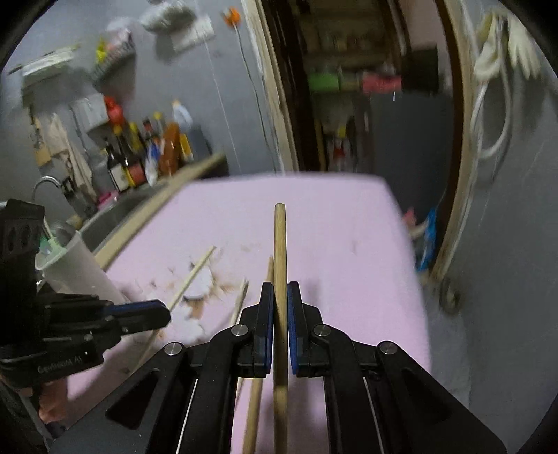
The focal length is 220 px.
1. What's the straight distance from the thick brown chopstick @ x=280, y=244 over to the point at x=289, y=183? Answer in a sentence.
Measured point to point, the thick brown chopstick @ x=280, y=244 and the point at x=289, y=183 are 28.8 centimeters apart.
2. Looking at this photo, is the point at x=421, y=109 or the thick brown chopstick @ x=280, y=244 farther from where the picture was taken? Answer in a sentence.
Checking the point at x=421, y=109 against the thick brown chopstick @ x=280, y=244, the farther from the camera turns out to be the point at x=421, y=109.
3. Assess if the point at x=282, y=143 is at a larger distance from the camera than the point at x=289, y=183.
Yes.
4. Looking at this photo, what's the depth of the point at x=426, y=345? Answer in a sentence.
The distance between the lens and the point at x=426, y=345 is 13.0 centimeters.
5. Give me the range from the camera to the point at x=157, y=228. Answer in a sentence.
In this image, the depth of the point at x=157, y=228 is roughly 38.8 centimeters.
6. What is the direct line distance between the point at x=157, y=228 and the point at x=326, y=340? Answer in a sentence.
From the point at x=157, y=228 to the point at x=326, y=340 it is 41.2 centimeters.
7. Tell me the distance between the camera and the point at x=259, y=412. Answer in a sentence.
The camera depth at the point at x=259, y=412 is 12.1 centimeters.
